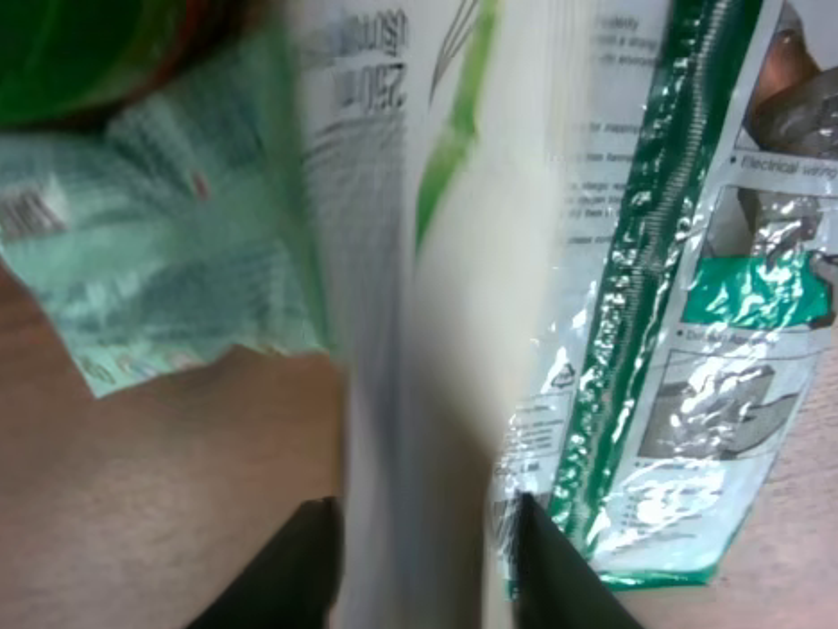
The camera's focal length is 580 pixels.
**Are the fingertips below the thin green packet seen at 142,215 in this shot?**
yes

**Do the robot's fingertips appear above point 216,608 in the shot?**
yes

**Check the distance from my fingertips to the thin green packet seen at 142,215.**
~9.8 centimetres

